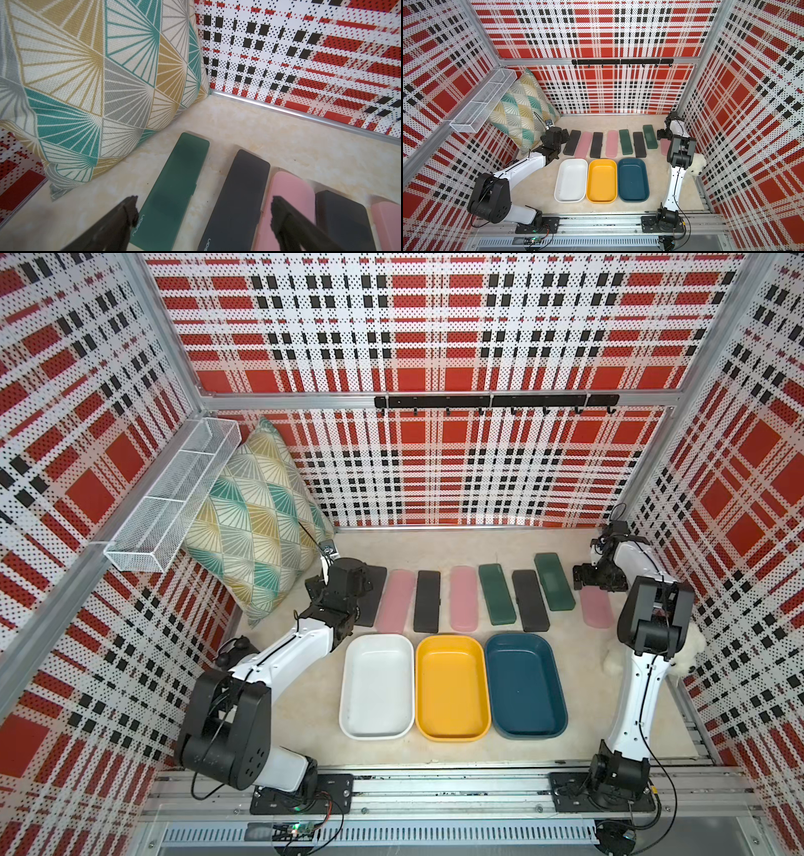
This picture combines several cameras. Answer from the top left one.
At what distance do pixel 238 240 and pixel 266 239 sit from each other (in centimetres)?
4.6

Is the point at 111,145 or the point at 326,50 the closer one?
the point at 111,145

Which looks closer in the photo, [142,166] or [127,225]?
[127,225]

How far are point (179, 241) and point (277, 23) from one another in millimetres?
444

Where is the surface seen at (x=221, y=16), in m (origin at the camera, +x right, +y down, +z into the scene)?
(0.046, -0.241, 0.338)

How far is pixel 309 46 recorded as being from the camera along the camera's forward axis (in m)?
0.324

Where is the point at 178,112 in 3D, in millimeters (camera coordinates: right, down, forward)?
(-52, -24, 309)

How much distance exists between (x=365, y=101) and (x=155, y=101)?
524 millimetres

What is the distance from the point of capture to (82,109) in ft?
0.573

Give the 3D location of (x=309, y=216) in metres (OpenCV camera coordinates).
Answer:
(0.180, 0.146, 0.237)

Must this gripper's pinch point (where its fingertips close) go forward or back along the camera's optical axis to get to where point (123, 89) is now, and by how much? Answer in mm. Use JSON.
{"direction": "forward", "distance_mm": 97}

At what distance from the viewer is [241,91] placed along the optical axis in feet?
1.534

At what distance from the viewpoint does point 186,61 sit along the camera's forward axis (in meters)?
0.262

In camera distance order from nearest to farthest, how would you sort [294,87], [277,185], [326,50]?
[277,185] < [326,50] < [294,87]

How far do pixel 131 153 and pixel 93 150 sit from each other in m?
0.097

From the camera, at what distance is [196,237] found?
0.229 meters

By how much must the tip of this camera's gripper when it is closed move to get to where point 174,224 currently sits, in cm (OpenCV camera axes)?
(-4.4, 9.6, 12.5)

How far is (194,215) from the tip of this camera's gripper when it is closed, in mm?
182

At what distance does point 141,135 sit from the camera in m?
0.265

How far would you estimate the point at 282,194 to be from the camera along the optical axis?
0.256 meters

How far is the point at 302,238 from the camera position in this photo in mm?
66

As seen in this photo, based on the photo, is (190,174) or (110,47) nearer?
(110,47)

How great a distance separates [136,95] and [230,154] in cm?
22.2

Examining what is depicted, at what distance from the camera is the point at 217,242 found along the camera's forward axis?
20.7cm

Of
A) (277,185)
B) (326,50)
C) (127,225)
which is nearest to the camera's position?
(127,225)

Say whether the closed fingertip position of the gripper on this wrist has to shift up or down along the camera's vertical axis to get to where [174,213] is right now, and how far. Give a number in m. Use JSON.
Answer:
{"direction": "down", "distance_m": 0.084}

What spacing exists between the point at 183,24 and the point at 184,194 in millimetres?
272
